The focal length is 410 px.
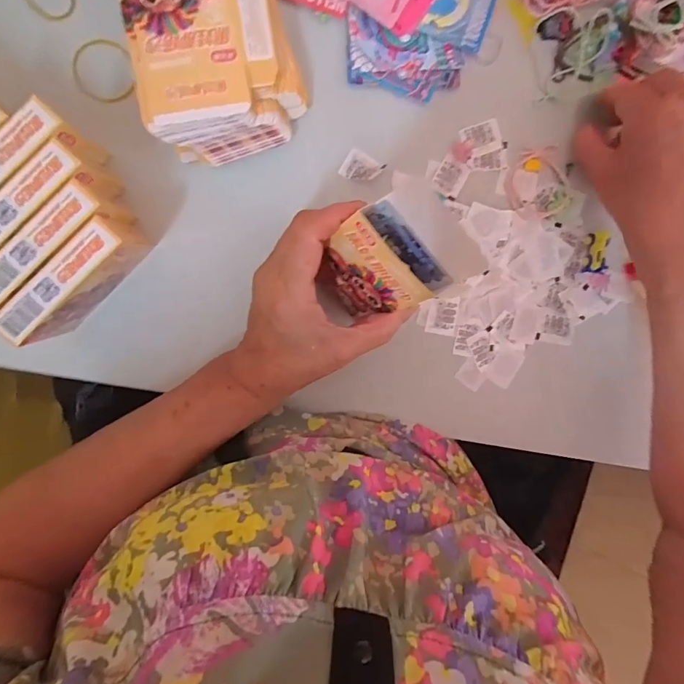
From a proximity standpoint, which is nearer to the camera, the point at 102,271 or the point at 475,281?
the point at 102,271

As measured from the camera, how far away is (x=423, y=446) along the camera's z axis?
0.32m

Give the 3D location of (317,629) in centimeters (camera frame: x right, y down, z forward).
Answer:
(-1.0, 11.8, 17.4)

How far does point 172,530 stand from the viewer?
20.5cm

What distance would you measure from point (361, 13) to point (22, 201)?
0.26m

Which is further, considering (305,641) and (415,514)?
(415,514)

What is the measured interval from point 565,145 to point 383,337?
8.69 inches

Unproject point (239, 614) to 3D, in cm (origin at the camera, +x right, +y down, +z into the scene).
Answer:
(-4.1, 10.9, 16.9)

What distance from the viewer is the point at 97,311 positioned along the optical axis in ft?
1.01

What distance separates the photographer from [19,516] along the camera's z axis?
0.821ft

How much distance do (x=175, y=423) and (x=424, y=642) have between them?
0.592 feet

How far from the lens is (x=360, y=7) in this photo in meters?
0.29

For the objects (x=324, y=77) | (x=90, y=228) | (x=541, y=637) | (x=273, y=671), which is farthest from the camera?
(x=324, y=77)

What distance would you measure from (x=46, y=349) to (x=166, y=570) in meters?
0.22

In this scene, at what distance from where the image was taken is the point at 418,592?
0.661ft

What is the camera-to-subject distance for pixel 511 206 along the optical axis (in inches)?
12.58

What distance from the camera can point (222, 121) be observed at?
0.852ft

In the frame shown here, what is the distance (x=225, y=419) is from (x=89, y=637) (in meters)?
0.12

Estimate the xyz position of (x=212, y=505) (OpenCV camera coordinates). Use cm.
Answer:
(-6.7, 8.5, 21.8)

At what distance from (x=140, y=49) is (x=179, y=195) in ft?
0.30

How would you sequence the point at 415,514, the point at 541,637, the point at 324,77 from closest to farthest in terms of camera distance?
1. the point at 541,637
2. the point at 415,514
3. the point at 324,77

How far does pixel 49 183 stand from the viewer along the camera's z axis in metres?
0.23

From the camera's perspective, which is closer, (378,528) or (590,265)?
(378,528)
